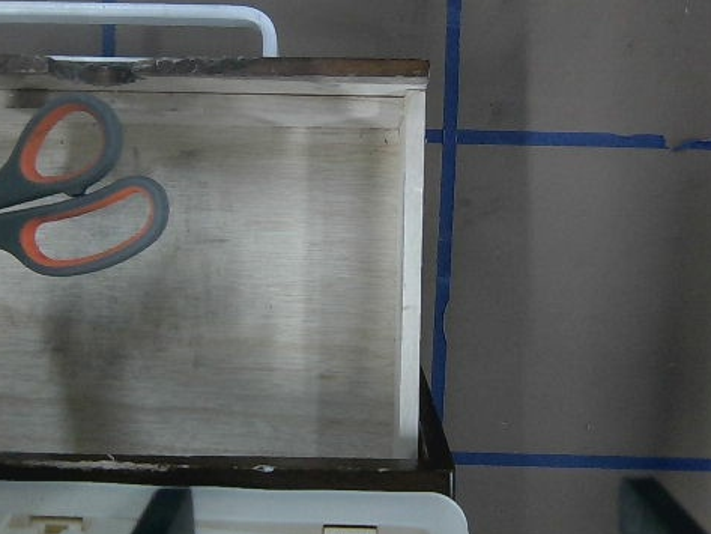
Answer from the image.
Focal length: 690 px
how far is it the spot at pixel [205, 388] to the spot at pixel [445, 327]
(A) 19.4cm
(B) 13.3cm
(A)
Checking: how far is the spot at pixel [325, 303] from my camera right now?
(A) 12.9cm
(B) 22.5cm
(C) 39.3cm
(C)
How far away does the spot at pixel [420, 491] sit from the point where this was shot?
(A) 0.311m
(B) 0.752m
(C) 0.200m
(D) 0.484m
(A)
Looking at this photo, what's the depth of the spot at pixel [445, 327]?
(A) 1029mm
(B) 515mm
(B)
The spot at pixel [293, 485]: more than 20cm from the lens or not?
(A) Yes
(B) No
(A)
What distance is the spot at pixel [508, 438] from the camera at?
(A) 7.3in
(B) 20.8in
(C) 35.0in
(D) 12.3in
(B)
